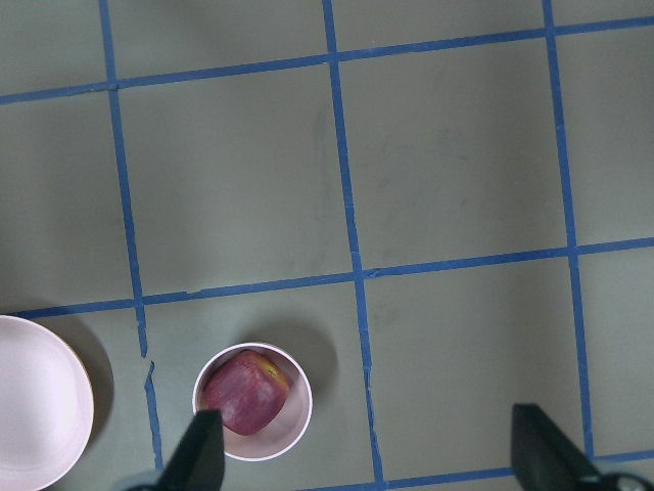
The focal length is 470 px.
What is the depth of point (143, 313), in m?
0.527
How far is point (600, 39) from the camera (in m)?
0.507
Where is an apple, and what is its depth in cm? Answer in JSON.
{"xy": [248, 388], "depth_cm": 47.8}
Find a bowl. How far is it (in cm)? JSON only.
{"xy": [273, 440], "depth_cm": 50.7}
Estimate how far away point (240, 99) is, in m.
0.513
